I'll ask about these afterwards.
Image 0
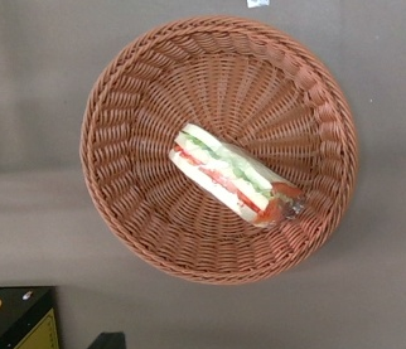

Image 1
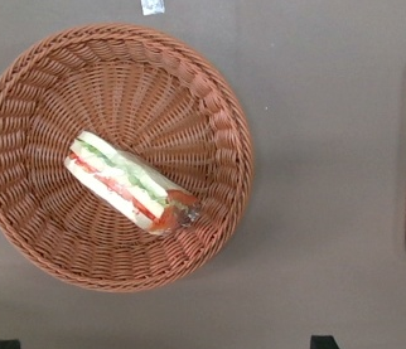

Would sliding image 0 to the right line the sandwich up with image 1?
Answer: no
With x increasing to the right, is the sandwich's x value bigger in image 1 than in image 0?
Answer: no
